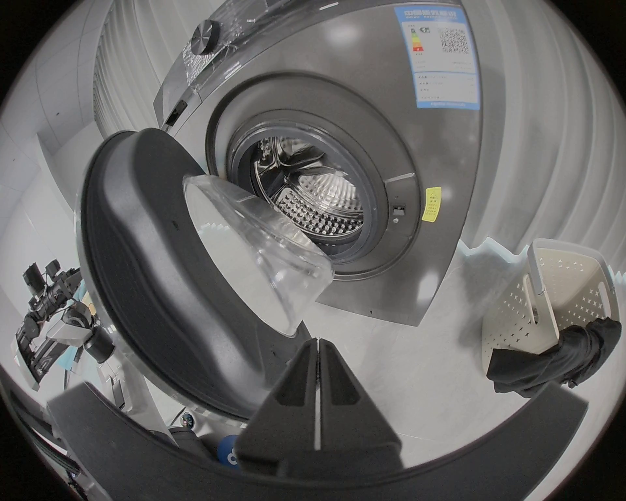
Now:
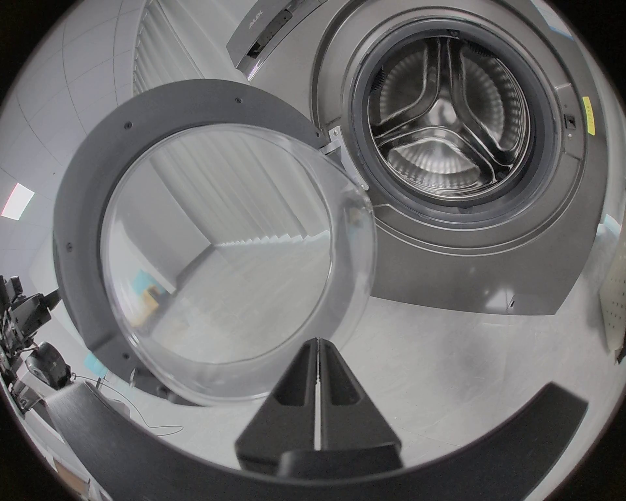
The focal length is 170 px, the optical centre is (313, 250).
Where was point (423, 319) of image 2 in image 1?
[312, 312]
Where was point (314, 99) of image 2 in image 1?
[212, 167]
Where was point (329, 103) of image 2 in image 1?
[221, 173]
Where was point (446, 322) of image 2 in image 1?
[328, 316]
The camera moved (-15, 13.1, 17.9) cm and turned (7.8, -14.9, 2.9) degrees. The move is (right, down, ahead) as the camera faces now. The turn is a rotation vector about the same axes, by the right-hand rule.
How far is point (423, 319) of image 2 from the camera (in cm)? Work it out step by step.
Same point in image 1: (312, 312)
Lens distortion: too large to triangulate
Estimated depth ≈ 43.7 cm
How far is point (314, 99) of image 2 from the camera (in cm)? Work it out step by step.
Same point in image 1: (212, 167)
Lens distortion: too large to triangulate
Estimated depth ≈ 23.8 cm
